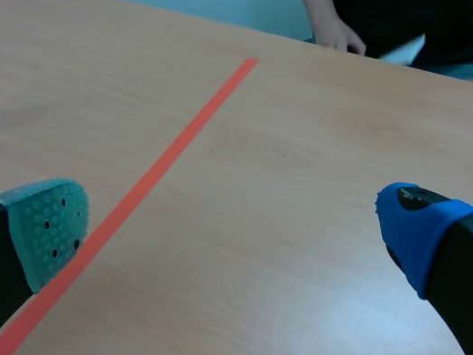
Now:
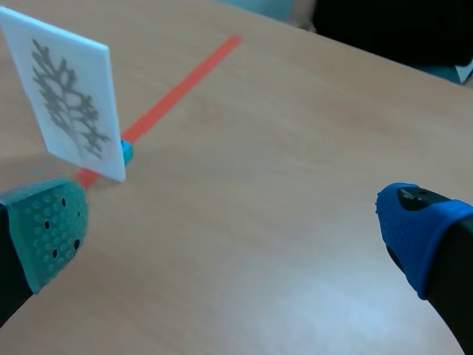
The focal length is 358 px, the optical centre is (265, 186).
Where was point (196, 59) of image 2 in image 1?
[213, 86]
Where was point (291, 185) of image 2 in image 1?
[314, 204]
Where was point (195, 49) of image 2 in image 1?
[212, 77]
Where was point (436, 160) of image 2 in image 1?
[460, 166]
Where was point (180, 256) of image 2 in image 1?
[212, 283]
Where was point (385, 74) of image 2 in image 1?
[401, 81]
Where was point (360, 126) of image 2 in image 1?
[379, 137]
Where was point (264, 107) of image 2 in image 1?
[282, 128]
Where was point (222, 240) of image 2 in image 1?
[250, 265]
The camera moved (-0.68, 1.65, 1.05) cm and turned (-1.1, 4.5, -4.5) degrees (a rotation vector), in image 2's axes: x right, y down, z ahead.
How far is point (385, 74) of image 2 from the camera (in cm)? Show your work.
Match in image 1: (401, 81)
Lens distortion: small
With the camera's turn undone = (401, 81) rotated by (1.1, -4.5, 4.5) degrees = (378, 86)
Parallax in y = 86 − 74 = 12 px
Pixels from centre = 86 − 186 = -100 px
Depth = (focal length × move down − pixels from centre × move ahead) ÷ parallax = (358 × 1.65 − (-100) × 1.05) ÷ 12 = (590.7 − (-105)) ÷ 12 = 695.7 ÷ 12 = 58.0 cm
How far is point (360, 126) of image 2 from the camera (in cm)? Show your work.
Match in image 1: (379, 137)
Lens distortion: small
With the camera's turn undone = (379, 137) rotated by (1.1, -4.5, 4.5) degrees = (353, 139)
Parallax in y = 139 − 126 = 13 px
Pixels from centre = 139 − 186 = -47 px
Depth = (focal length × move down − pixels from centre × move ahead) ÷ parallax = (358 × 1.65 − (-47) × 1.05) ÷ 13 = (590.7 − (-49.35)) ÷ 13 = 640.05 ÷ 13 = 49.2 cm
